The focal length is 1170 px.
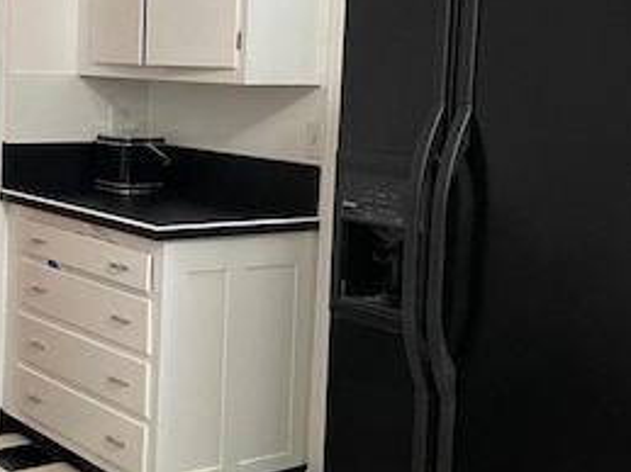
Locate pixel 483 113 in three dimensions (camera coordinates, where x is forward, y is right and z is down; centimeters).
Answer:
(219, 30, -23)

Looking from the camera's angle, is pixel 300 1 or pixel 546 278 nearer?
pixel 546 278

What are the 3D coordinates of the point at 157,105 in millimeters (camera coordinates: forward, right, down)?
(4238, -578, -477)

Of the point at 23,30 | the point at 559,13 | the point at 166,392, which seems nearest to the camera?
the point at 559,13

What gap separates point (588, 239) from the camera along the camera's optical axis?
6.74 feet

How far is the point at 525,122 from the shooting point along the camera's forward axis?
2.13 metres

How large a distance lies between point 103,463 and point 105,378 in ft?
0.88

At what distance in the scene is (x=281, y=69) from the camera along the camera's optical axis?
3.48m

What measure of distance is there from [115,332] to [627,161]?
1.87m

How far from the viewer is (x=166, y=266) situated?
3.27 m

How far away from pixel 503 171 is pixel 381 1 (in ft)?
1.47

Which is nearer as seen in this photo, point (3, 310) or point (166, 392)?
point (166, 392)

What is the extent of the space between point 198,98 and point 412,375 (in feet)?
6.45

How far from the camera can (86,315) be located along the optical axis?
3.58m

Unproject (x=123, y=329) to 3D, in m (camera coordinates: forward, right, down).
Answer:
(3.43, -0.57, 0.28)

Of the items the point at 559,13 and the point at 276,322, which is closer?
the point at 559,13

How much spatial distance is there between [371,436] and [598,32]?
934 mm

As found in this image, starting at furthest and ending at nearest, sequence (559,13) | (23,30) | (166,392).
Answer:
(23,30) > (166,392) > (559,13)

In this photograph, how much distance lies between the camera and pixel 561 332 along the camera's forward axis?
2101mm

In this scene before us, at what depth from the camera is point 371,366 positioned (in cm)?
244

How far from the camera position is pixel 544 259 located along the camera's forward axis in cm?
212

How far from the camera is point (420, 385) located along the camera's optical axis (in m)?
2.30

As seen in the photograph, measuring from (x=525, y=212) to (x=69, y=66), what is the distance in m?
2.36
